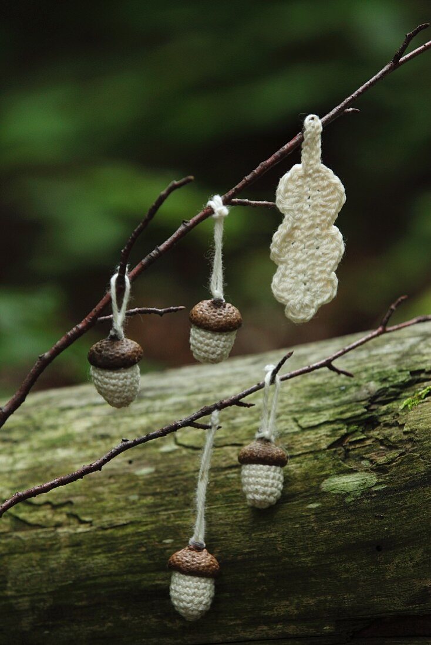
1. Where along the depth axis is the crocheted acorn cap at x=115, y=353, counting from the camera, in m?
0.369m
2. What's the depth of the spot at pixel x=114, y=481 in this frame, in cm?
45.1cm
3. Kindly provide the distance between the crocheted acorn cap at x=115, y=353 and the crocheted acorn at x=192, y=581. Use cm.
9.8cm
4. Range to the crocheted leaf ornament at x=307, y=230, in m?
0.380m
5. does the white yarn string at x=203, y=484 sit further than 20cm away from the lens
yep
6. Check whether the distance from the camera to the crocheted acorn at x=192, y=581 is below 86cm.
yep
